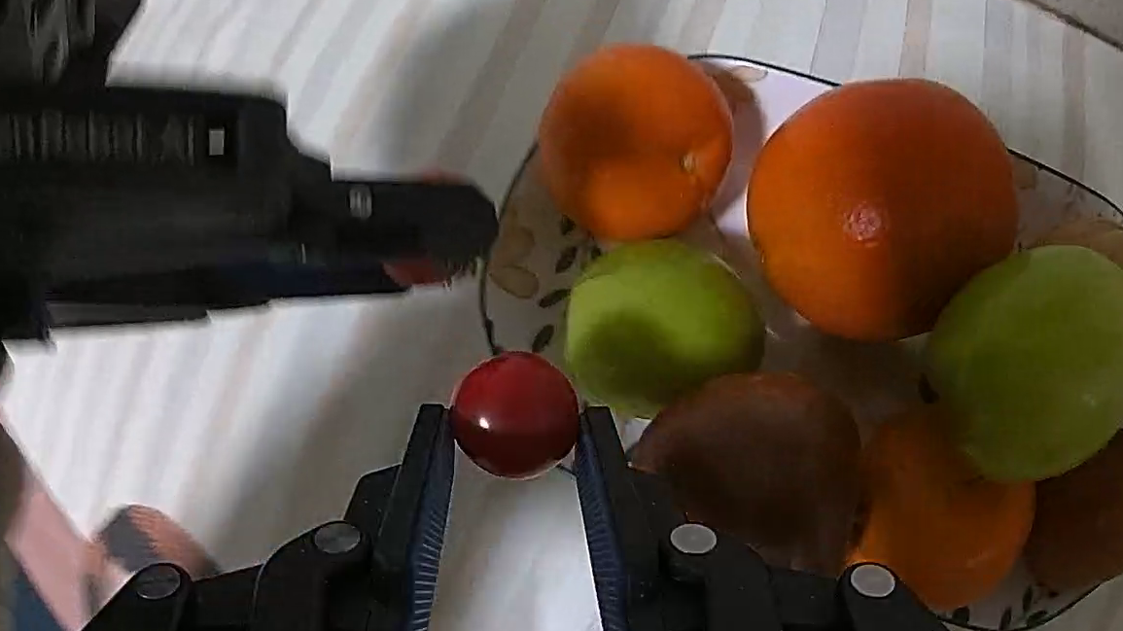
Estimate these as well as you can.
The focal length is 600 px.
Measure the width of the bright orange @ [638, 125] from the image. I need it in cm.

I'd estimate 5.9 cm.

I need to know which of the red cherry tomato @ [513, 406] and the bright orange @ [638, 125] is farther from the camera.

My answer is the bright orange.

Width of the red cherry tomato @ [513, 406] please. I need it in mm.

25 mm or so.

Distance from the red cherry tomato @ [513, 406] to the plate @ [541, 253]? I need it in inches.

~4.2 in

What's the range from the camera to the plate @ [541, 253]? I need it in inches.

Close to 8.4 in.

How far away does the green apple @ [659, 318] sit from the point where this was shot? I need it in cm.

It's about 15.6 cm away.

